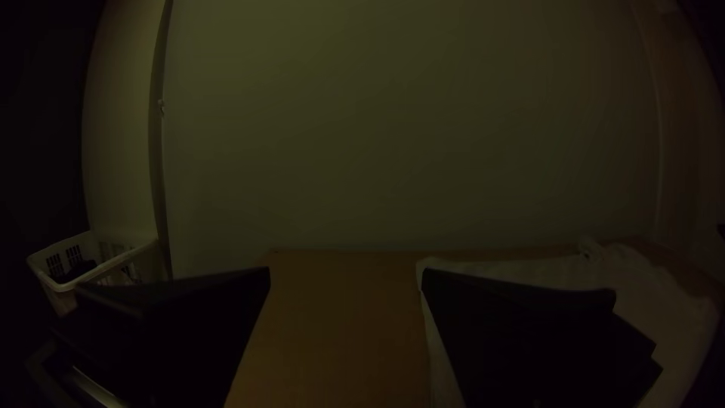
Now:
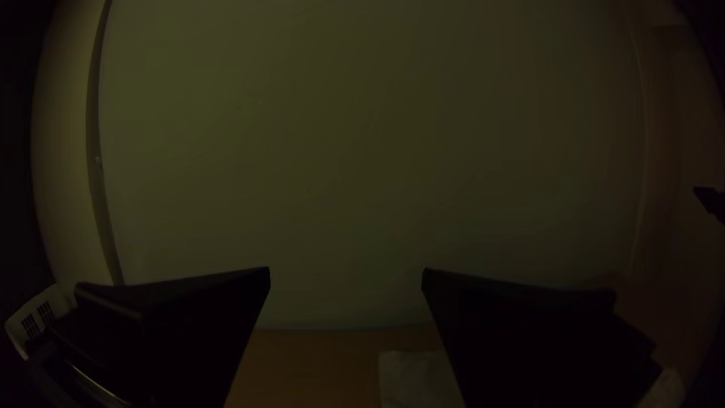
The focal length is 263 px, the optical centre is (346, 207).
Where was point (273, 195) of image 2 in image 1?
[326, 113]
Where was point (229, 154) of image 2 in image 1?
[291, 82]
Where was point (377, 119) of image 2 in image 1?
[412, 58]
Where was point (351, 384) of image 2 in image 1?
[389, 279]
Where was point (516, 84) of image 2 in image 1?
[524, 41]
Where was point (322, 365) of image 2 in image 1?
[360, 267]
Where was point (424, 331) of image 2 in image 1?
[458, 251]
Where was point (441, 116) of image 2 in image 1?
[463, 59]
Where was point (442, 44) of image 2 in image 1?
[460, 8]
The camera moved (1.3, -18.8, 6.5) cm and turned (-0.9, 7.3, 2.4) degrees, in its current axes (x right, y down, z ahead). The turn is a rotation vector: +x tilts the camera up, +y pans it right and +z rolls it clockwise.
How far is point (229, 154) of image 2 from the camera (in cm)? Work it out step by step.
Same point in image 1: (291, 82)
Lens distortion: too large to triangulate
Estimated depth ~ 44.7 cm
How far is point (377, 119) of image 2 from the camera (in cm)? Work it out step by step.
Same point in image 1: (412, 58)
Lens distortion: too large to triangulate
Estimated depth ~ 44.5 cm
